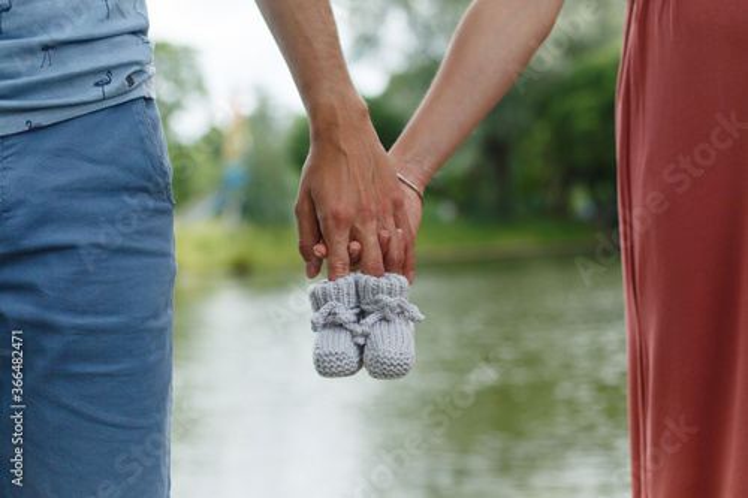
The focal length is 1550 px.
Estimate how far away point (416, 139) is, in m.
1.59
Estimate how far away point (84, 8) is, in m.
1.31
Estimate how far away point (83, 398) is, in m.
1.30
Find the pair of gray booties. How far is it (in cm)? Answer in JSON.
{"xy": [364, 326], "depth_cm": 146.5}
